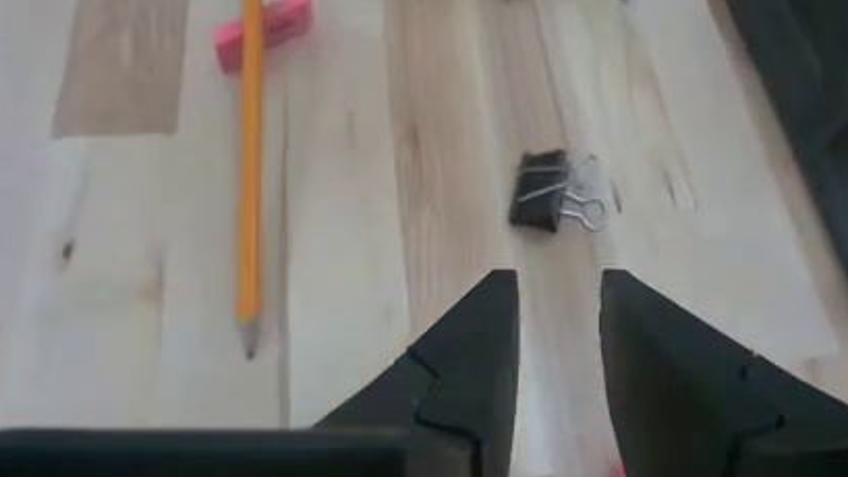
Q1. Figure out the distance from the fingertips to the binder clip located at (x=550, y=195).
(A) 17 centimetres (B) 34 centimetres (C) 142 centimetres (D) 70 centimetres
A1. A

Q2. What is the separation between the fingertips and the orange wooden pencil located at (x=251, y=83)?
(A) 37 centimetres (B) 20 centimetres
A2. B

